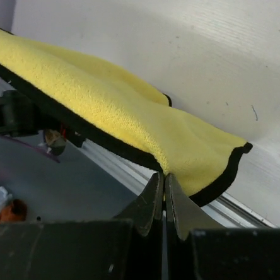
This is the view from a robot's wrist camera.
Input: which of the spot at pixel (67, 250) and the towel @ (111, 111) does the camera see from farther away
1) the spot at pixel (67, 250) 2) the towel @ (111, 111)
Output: 2
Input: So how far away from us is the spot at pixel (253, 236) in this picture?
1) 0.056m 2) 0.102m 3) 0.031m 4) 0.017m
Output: 3
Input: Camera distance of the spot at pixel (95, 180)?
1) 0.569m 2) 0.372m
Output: 1
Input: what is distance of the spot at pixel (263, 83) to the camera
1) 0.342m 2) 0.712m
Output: 1
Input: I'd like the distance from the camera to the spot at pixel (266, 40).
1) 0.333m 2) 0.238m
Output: 1
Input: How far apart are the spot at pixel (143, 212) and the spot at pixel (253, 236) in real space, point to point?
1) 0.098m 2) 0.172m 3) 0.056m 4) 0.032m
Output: 3
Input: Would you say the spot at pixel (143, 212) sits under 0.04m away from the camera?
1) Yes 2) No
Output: 2
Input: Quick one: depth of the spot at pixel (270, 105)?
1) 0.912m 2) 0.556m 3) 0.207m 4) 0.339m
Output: 4
